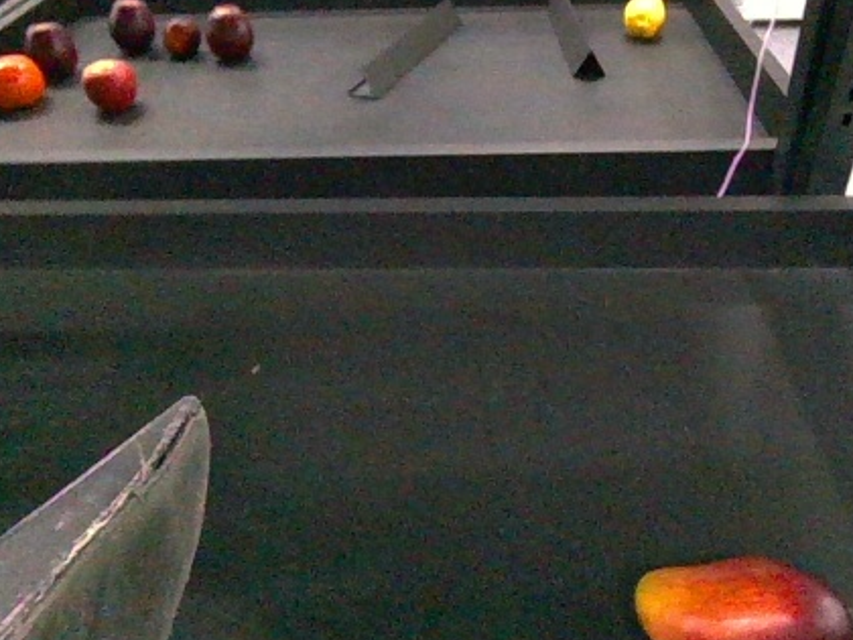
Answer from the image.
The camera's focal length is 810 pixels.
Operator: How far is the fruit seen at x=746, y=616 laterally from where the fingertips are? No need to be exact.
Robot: Approximately 6 in to the right.
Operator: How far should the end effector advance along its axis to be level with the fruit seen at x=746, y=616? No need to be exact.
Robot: Around 9 in forward.
